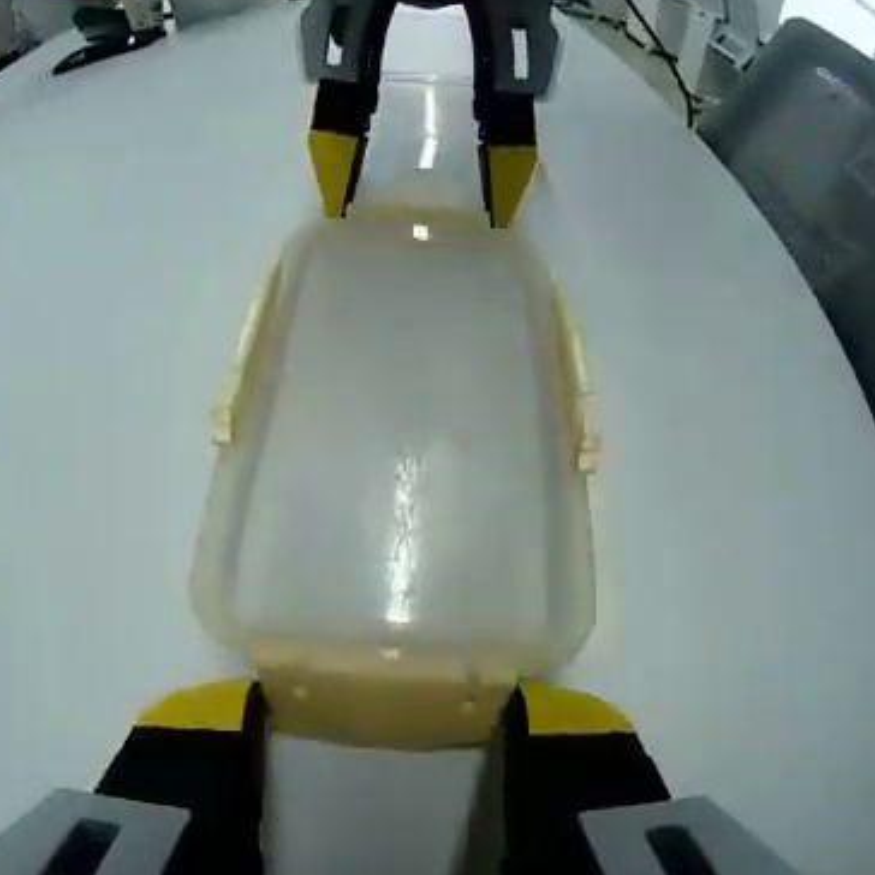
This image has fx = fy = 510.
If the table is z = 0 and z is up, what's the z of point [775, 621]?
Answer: 0.0 cm.
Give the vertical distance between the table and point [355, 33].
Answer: 9.0 cm.
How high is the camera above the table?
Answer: 13.8 cm.
